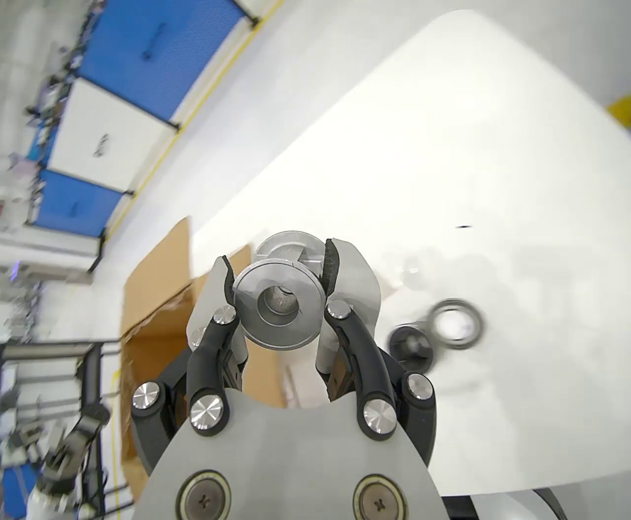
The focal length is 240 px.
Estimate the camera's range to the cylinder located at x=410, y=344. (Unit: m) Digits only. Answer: 0.251
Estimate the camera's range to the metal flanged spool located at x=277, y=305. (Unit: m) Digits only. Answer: 0.114
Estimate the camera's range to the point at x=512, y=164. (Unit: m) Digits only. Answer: 0.258
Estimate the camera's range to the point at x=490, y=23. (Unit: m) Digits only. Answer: 0.291
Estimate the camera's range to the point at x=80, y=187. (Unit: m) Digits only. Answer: 3.153
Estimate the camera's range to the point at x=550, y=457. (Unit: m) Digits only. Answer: 0.198
